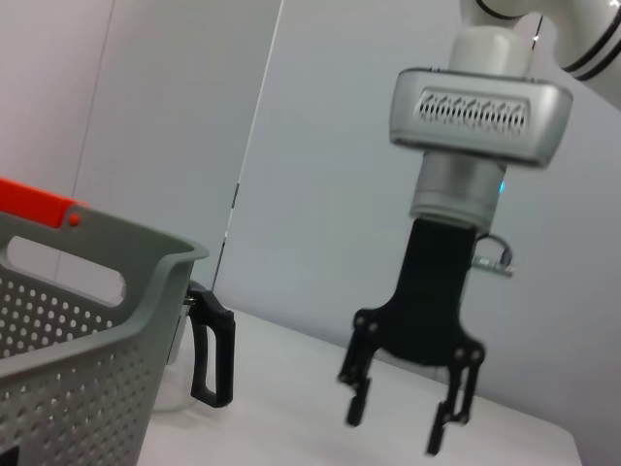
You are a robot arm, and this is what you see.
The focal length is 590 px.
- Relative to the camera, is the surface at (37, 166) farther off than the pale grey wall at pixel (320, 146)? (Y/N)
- N
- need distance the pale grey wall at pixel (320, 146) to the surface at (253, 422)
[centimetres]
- The real-world distance between the pale grey wall at pixel (320, 146) and the surface at (253, 422) is approximately 50.3 centimetres.
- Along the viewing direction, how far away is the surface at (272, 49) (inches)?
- The camera is separated from the surface at (272, 49) by 38.5 inches.
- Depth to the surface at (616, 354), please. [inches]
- The surface at (616, 354) is at a depth of 33.7 inches.
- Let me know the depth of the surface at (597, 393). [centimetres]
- From the viewpoint of this photo, the surface at (597, 393) is 86.5 centimetres away.
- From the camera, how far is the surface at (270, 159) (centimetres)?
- The surface at (270, 159) appears at a camera distance of 98.5 centimetres.
